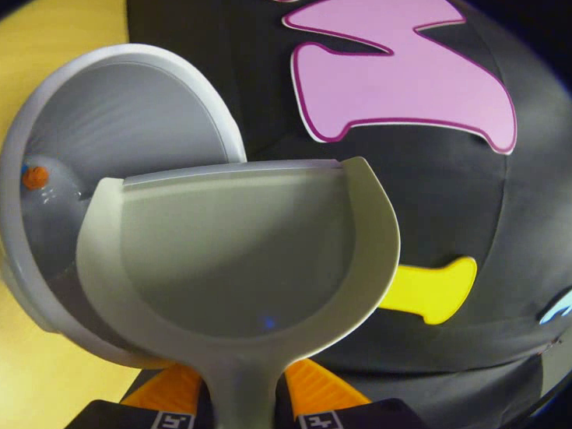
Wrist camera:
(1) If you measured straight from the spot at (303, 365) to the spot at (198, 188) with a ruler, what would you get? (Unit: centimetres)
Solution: 15.2 centimetres
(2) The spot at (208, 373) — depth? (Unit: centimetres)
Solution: 9.4 centimetres
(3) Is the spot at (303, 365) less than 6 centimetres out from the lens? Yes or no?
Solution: no
